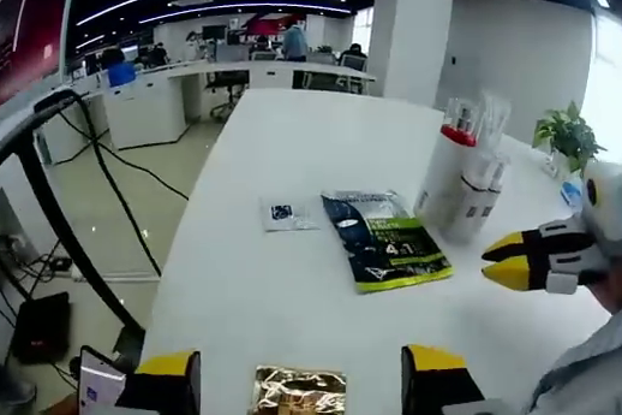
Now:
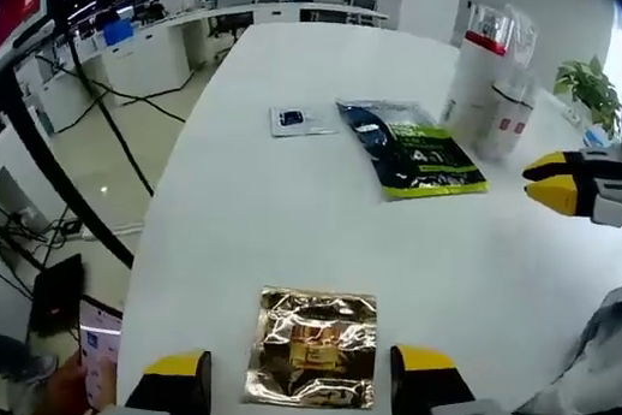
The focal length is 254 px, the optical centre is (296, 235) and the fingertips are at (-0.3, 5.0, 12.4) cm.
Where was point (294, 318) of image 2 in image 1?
[281, 388]
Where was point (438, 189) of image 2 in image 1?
[407, 280]
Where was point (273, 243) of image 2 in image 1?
[265, 330]
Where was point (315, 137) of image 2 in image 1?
[301, 232]
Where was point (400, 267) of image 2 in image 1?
[367, 350]
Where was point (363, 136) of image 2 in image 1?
[343, 232]
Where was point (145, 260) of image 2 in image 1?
[160, 334]
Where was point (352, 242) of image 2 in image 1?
[328, 330]
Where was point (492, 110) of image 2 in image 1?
[460, 200]
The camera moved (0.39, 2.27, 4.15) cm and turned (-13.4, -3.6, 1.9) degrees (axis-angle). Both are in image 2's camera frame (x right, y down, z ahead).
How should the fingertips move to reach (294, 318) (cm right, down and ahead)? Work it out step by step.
Match in image 1: (281, 388)
Lens distortion: too large to triangulate
Depth ≈ 12.3 cm
Right of the camera ≈ -0.1 cm
Down from the camera ≈ 4.2 cm
From the fingertips = (right, down, depth) - fingertips = (-0.1, 4.2, 12.3) - (-0.3, 5.0, 12.4) = (0.2, -0.8, -0.1) cm
Is that point where the fingertips would close? yes
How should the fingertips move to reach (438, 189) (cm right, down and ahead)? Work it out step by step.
Match in image 1: (407, 280)
Lens distortion: too large to triangulate
Depth ≈ 17.6 cm
Right of the camera ≈ 11.3 cm
Down from the camera ≈ -3.6 cm
From the fingertips = (right, down, depth) - fingertips = (11.3, -3.6, 17.6) - (-0.3, 5.0, 12.4) = (11.6, -8.6, 5.2) cm
Is that point where the fingertips would close? no
